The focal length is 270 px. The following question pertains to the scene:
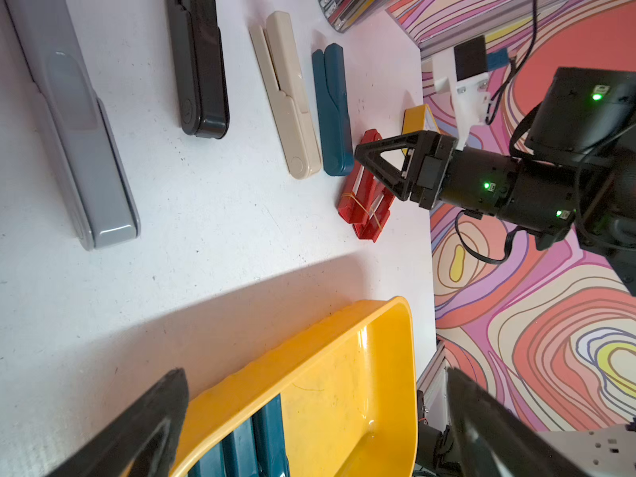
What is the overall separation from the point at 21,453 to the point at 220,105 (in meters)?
0.224

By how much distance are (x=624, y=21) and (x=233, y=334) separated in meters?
0.794

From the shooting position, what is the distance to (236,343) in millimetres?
239

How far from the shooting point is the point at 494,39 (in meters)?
0.592

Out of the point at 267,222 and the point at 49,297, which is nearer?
the point at 49,297

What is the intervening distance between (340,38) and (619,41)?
1.716 ft

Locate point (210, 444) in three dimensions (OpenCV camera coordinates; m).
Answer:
(-0.058, 0.104, 0.145)

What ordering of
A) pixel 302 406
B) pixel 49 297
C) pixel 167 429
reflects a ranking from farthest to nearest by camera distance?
pixel 302 406, pixel 49 297, pixel 167 429

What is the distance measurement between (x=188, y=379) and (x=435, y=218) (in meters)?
0.672

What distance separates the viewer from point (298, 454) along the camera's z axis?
0.295 meters

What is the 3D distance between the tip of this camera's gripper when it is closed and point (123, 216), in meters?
0.136

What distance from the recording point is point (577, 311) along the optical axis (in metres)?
0.567

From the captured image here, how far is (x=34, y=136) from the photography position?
5.59 inches

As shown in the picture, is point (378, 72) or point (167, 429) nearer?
point (167, 429)

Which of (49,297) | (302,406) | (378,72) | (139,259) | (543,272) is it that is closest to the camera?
(49,297)

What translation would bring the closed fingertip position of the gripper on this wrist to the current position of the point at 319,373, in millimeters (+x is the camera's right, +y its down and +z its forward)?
(3, 102, 227)

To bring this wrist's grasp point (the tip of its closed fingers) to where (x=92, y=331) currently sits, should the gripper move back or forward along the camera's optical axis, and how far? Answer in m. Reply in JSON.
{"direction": "forward", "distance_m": 0.065}

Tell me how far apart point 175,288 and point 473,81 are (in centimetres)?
31.8

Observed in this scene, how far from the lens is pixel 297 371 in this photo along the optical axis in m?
0.200

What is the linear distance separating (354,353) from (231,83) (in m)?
0.349

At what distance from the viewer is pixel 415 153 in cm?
27.1

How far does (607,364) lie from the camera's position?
55.1 centimetres

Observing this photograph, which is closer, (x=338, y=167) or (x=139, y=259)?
(x=139, y=259)

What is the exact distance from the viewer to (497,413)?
0.239 feet

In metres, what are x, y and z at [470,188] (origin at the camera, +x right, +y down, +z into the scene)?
(0.150, -0.047, 0.266)

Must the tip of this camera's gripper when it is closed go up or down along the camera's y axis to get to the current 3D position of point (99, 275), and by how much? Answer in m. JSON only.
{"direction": "up", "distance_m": 0.028}

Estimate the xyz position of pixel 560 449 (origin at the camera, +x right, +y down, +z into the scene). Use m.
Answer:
(0.296, 0.242, 0.337)
